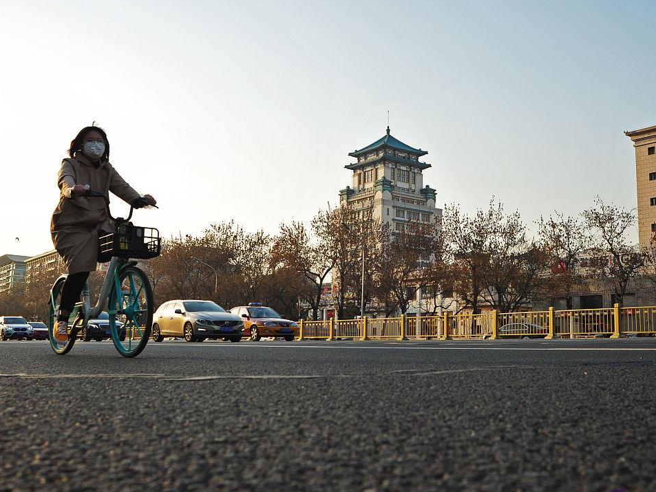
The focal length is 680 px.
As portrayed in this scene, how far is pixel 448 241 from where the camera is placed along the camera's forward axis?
44.7 meters

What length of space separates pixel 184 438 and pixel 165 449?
13 centimetres

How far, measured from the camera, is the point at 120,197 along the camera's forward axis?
5.84 m

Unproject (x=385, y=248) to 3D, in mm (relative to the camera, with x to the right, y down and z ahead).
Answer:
(4102, 152, 48815)

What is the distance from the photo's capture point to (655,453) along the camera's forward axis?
1540mm

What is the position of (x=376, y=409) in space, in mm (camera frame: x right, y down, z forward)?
(154, 522, 2175)

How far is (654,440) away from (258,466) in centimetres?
99

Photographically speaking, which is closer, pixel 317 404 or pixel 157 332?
pixel 317 404

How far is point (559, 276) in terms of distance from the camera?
140ft

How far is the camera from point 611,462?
144 cm

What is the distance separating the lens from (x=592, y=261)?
43.4 m

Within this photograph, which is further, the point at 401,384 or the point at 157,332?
the point at 157,332

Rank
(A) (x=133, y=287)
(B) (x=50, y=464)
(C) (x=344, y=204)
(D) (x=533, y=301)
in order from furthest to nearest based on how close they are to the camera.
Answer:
(C) (x=344, y=204) → (D) (x=533, y=301) → (A) (x=133, y=287) → (B) (x=50, y=464)

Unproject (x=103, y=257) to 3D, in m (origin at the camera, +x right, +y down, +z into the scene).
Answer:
(-1.85, 0.09, 5.51)

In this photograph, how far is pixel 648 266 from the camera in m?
51.9

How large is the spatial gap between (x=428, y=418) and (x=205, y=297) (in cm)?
5217

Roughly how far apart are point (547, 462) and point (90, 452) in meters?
0.99

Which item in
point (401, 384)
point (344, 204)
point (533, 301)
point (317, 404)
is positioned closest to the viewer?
point (317, 404)

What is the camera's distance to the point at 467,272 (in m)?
42.3

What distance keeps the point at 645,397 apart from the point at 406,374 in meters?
1.16

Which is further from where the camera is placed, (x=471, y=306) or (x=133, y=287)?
(x=471, y=306)

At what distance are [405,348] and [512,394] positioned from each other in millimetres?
5337

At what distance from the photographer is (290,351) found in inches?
272
